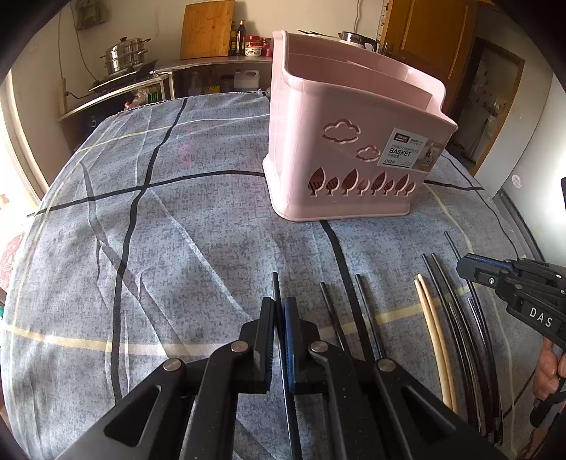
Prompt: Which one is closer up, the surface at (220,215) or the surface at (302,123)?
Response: The surface at (302,123)

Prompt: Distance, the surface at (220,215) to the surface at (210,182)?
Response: About 1.8 in

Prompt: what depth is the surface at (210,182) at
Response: About 7.4 in

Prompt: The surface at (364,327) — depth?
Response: About 5.0 in

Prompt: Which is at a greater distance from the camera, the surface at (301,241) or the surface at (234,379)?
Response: The surface at (301,241)

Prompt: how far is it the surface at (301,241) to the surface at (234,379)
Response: About 4.5 in

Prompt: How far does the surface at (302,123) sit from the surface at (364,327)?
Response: About 5.2 in

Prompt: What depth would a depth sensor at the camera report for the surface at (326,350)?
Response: About 3.0 in

